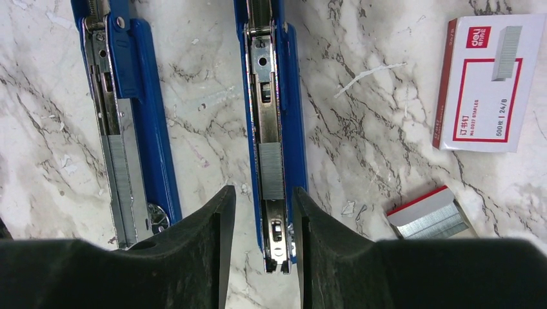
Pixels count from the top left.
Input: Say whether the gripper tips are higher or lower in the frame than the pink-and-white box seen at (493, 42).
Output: lower
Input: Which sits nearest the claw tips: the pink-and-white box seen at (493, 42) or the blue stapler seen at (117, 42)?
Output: blue stapler
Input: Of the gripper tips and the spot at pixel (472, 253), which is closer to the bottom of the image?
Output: the spot at pixel (472, 253)
